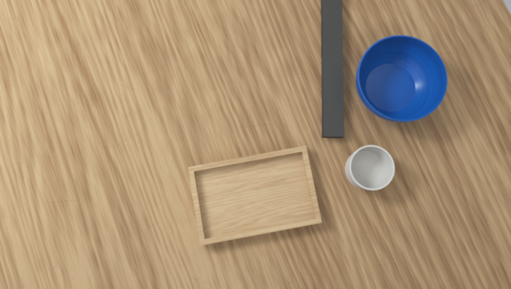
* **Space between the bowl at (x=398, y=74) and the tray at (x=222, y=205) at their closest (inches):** 3.1 inches
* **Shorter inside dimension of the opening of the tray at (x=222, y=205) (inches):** 3.0 inches
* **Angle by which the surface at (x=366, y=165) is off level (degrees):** 0 degrees
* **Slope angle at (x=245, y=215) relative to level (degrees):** 0 degrees
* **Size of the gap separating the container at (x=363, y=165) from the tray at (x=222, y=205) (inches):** 1.6 inches
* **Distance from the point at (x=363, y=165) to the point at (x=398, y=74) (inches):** 4.7 inches
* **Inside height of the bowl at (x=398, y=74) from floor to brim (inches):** 1.4 inches
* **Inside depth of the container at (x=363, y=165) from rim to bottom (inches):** 1.0 inches
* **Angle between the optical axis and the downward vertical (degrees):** 9 degrees
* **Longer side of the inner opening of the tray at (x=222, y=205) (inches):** 4.9 inches
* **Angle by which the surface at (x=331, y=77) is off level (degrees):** 0 degrees
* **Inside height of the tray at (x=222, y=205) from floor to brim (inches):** 0.3 inches
